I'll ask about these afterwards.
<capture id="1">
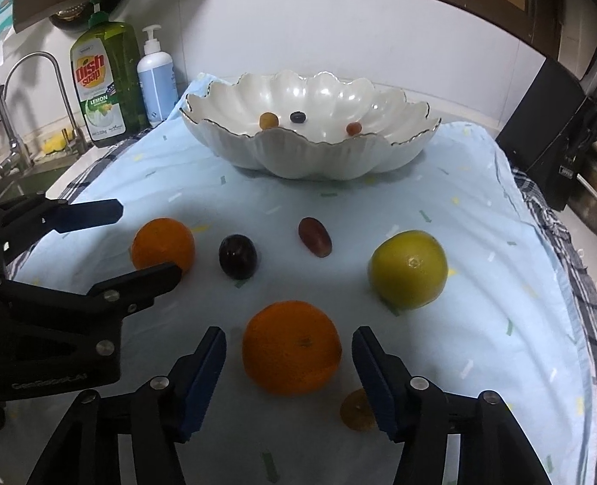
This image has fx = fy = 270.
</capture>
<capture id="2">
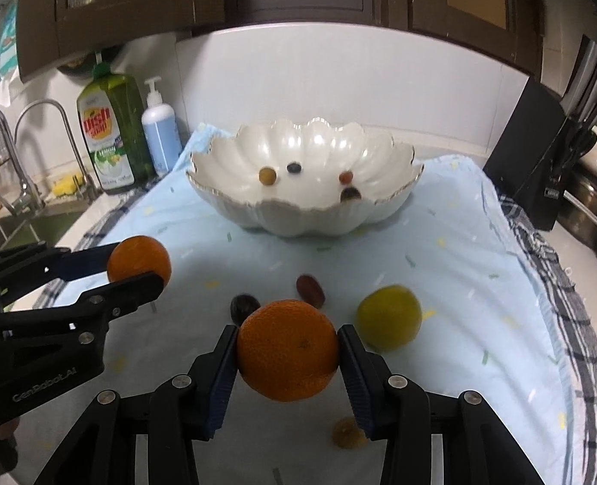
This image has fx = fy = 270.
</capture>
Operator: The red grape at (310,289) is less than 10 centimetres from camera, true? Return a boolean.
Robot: false
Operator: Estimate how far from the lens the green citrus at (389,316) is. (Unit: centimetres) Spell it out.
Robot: sixteen centimetres
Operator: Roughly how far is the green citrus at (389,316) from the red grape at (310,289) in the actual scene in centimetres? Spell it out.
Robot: seven centimetres
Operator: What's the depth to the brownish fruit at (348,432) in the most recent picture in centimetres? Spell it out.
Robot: twelve centimetres
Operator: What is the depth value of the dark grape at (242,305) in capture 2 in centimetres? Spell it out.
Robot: nineteen centimetres
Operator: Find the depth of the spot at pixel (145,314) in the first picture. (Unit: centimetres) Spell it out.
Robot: fifteen centimetres
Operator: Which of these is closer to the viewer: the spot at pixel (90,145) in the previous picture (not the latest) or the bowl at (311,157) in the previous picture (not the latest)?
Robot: the bowl at (311,157) in the previous picture (not the latest)
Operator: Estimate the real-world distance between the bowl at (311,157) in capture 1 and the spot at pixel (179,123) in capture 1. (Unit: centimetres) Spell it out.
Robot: twenty-nine centimetres
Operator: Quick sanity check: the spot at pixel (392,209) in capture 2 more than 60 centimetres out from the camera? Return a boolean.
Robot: false
